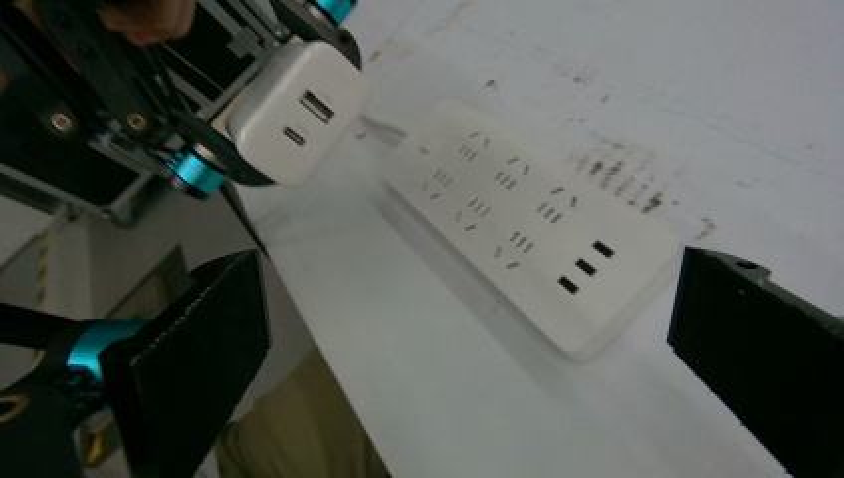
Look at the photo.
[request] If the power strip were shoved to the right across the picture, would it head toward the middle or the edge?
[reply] the edge
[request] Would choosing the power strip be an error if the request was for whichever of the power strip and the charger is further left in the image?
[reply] yes
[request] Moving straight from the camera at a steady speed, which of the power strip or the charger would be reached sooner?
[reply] the charger
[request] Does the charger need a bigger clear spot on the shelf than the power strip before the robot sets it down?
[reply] no
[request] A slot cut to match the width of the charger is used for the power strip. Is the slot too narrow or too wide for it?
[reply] too narrow
